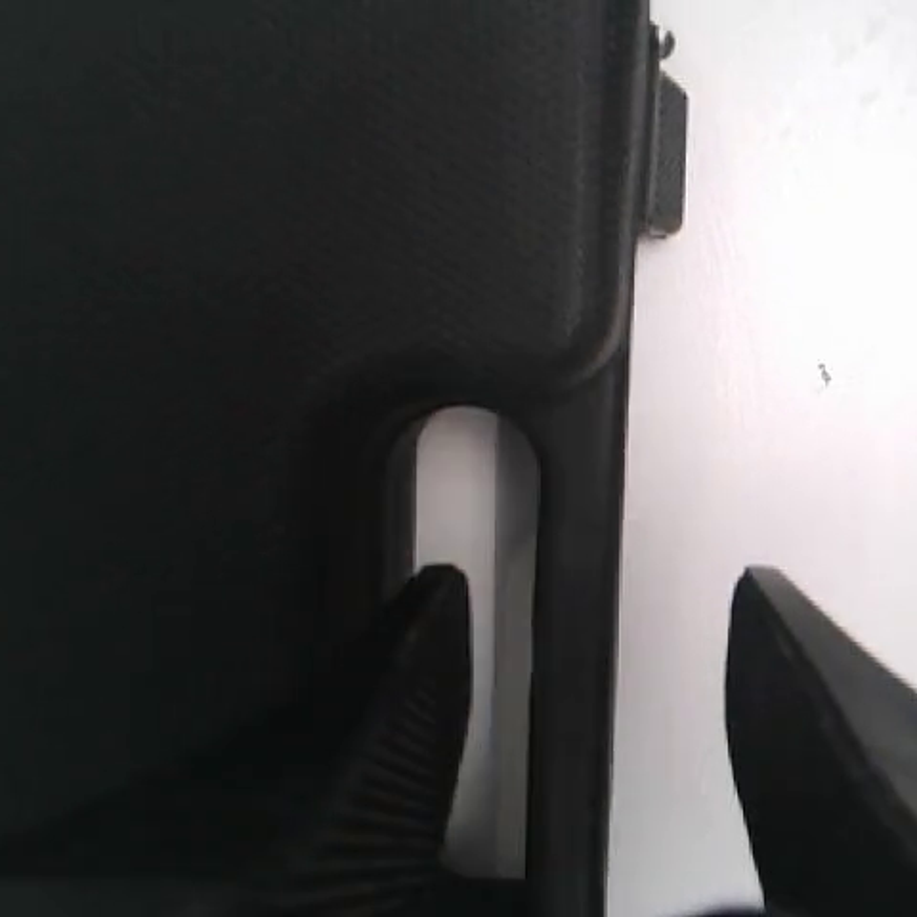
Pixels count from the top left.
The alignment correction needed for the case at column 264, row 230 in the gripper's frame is 1.8 inches left and 2.1 inches up.
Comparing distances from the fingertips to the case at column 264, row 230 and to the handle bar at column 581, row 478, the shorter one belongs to the handle bar.
